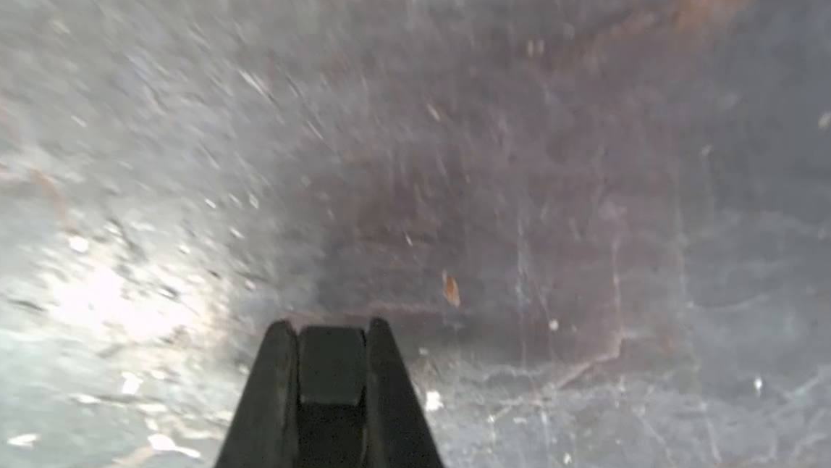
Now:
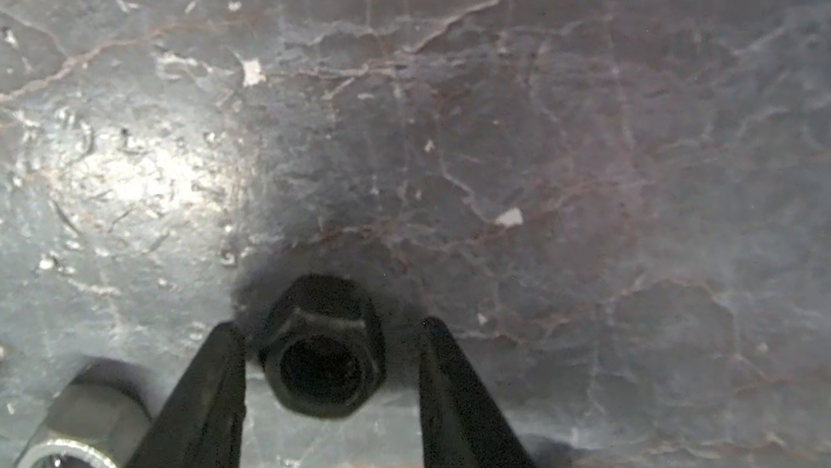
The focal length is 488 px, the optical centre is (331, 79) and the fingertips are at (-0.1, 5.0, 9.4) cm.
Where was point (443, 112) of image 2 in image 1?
[578, 434]
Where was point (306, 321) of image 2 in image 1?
out of view
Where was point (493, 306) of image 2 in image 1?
out of view
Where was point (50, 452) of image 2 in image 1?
out of view
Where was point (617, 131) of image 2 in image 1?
[707, 450]
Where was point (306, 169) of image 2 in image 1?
out of view
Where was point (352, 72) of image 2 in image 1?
[510, 402]
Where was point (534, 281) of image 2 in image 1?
out of view
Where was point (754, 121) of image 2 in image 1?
[805, 444]
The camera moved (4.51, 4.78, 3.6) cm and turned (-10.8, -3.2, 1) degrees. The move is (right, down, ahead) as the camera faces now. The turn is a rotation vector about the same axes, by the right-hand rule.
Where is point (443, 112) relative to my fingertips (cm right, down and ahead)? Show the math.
Same point in image 1: (578, 434)
Lens distortion: small, but non-square pixels can throw off triangulation
Depth by eye: about 8.5 cm
Right of the camera = (x - centre x) * depth / focal length = (443 - 331) * 8.5 / 488 = 2.0 cm
Down from the camera = (y - centre y) * depth / focal length = (112 - 79) * 8.5 / 488 = 0.6 cm
From the fingertips = (right, down, depth) - fingertips = (2.0, 0.6, 8.5) - (-0.1, 5.0, 9.4) = (2.1, -4.4, -0.9) cm
Would the fingertips close on that exact spot? no
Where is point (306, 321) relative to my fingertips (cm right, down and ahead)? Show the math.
Same point in image 1: out of view, so can't triangulate
Depth by eye: about 8.6 cm
Right of the camera: about -0.4 cm
Down from the camera: about 4.0 cm
From the fingertips = (right, down, depth) - fingertips = (-0.4, 4.0, 8.6) - (-0.1, 5.0, 9.4) = (-0.3, -1.0, -0.8) cm
Would the fingertips close on that exact spot? maybe
